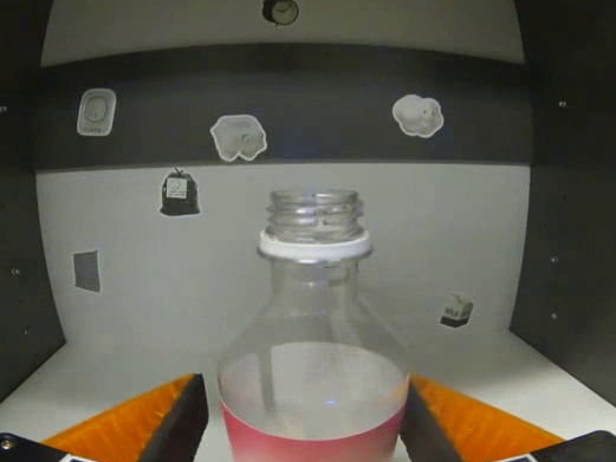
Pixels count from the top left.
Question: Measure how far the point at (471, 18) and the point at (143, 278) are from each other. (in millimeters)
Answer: 422 millimetres

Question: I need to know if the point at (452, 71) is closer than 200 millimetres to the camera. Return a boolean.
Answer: False

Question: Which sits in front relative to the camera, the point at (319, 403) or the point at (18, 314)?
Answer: The point at (319, 403)

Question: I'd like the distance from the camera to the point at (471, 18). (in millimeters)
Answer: 286 millimetres

